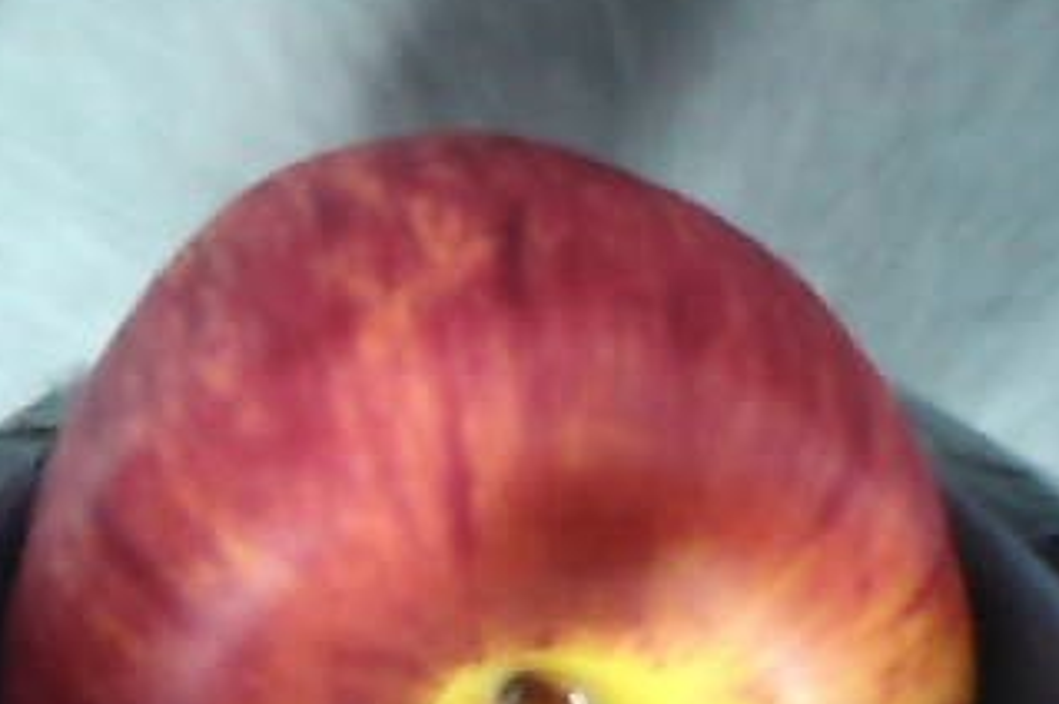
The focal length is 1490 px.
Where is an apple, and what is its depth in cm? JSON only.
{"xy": [473, 483], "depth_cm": 8.5}
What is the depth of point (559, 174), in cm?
10.2
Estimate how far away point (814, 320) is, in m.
0.100
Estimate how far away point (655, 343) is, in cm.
9.0
